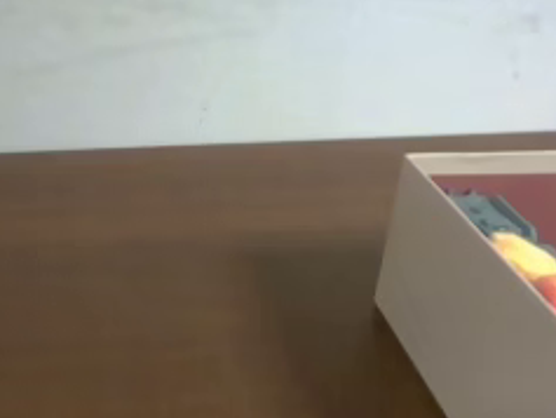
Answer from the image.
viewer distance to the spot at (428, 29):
0.656 meters
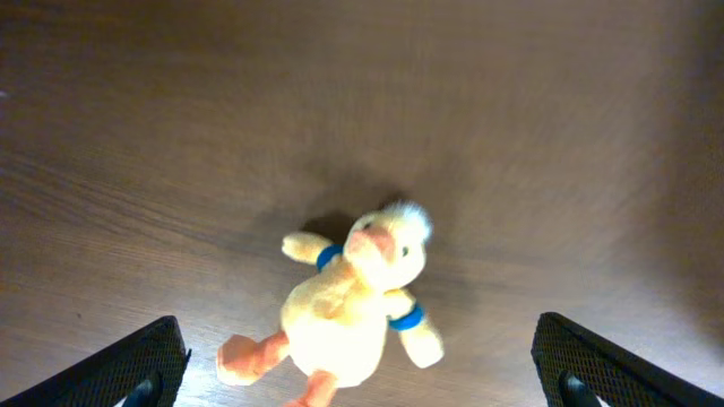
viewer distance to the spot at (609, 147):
0.237 meters
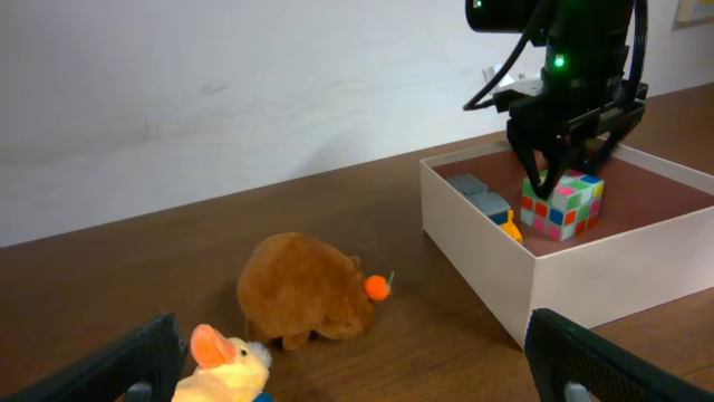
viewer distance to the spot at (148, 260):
0.462 meters
